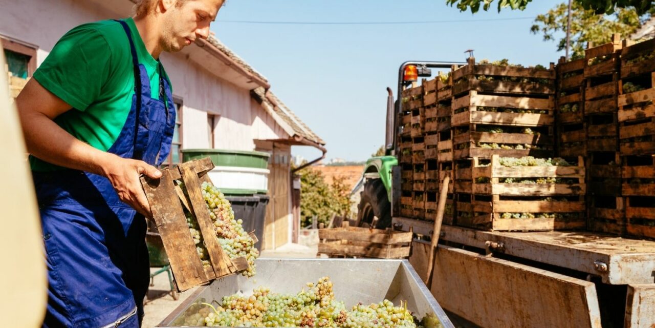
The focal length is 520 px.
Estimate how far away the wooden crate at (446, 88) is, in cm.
626.2
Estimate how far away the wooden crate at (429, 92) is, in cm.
669.1
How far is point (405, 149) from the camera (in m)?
7.461
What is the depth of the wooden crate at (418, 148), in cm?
704.3
